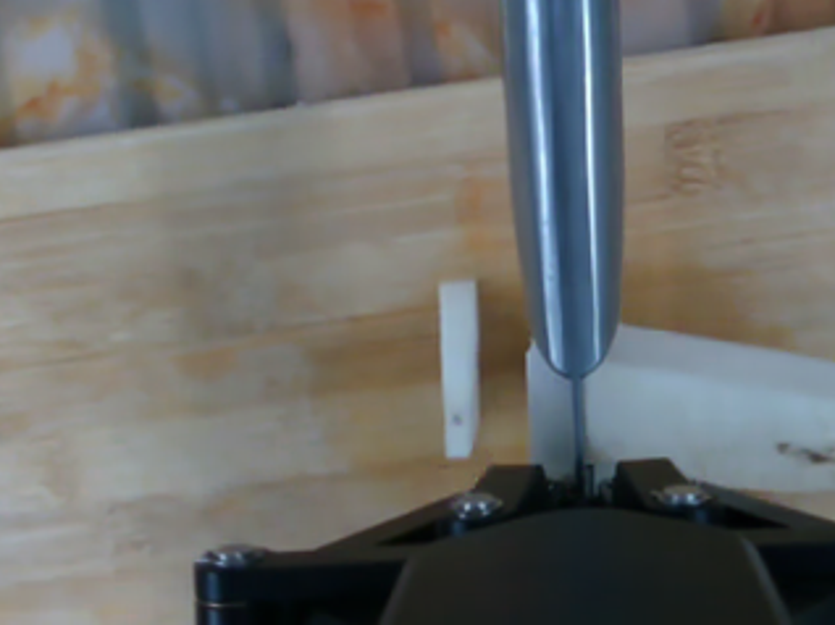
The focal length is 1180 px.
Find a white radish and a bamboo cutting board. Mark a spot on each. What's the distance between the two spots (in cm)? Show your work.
White radish: at (460, 319), depth ≈ 30.8 cm
Bamboo cutting board: at (122, 311), depth ≈ 32.2 cm
Offset across the image ≈ 9.3 cm
Depth offset = 32.2 - 30.8 = 1.4 cm
Distance = sqrt(offset across the image^2 + depth offset^2) = sqrt(9.3^2 + 1.4^2) = 9.4 cm
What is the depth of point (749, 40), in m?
0.316
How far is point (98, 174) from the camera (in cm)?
32.0
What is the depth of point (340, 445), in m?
0.323
